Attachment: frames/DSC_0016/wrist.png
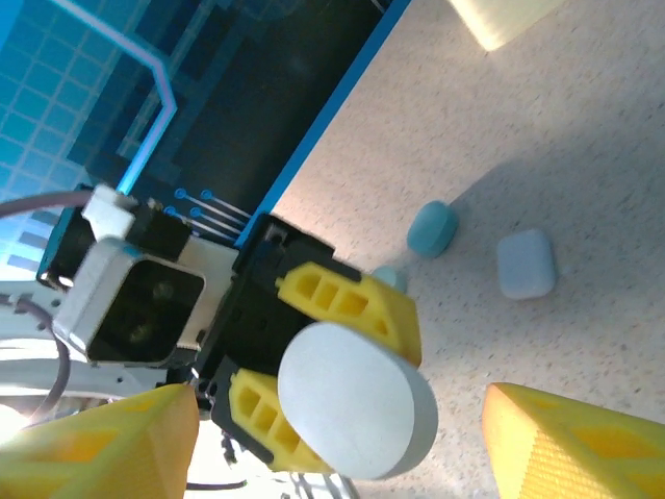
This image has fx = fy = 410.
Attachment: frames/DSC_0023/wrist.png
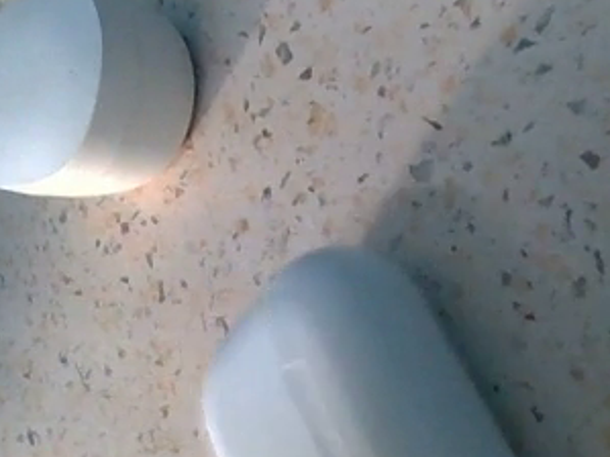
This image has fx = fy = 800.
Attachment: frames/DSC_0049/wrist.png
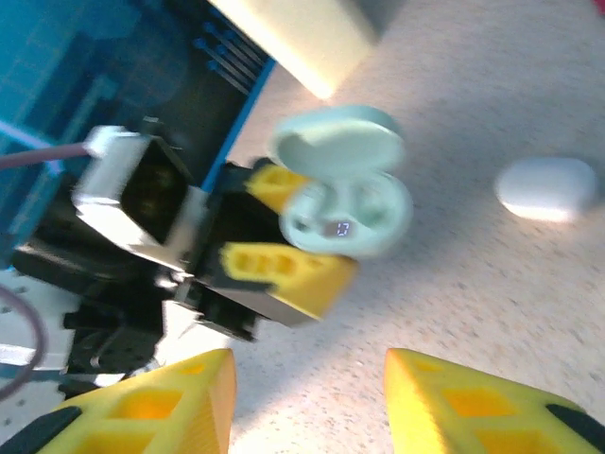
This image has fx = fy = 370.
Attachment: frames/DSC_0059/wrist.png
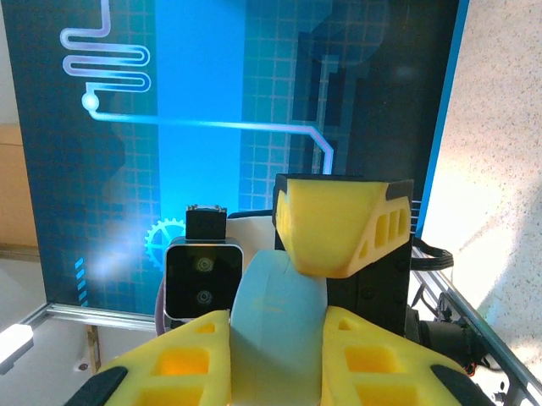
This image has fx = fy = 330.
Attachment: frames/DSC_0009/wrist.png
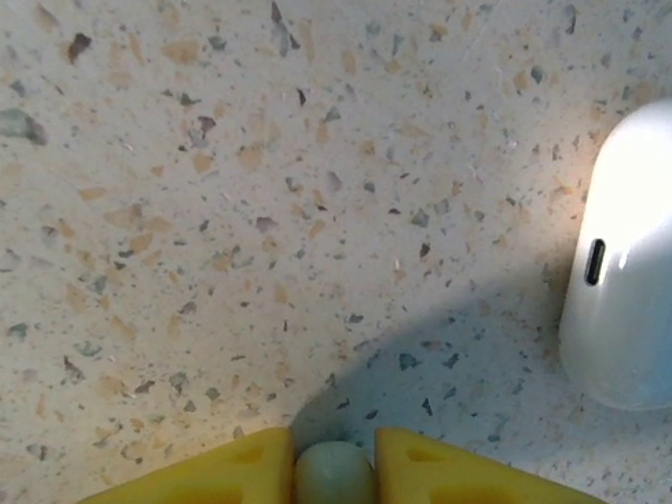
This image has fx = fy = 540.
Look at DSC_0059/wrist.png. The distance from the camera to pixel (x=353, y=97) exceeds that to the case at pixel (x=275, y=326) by 61.7 centimeters.
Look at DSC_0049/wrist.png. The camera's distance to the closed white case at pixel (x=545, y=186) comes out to 24.6 centimeters.
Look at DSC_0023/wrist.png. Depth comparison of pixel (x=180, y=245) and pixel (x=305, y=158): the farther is pixel (x=180, y=245).
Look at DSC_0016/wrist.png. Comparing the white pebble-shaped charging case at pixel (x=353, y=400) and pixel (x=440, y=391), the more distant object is pixel (x=440, y=391).
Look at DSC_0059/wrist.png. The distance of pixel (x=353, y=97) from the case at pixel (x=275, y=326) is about 68.9 centimeters.
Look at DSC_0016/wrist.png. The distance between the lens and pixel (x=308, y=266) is 17.2 centimeters.
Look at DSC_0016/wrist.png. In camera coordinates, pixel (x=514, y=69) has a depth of 44.7 centimeters.
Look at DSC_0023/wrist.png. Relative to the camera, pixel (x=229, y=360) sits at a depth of 12.2 centimeters.
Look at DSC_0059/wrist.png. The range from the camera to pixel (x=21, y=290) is 136.3 centimeters.
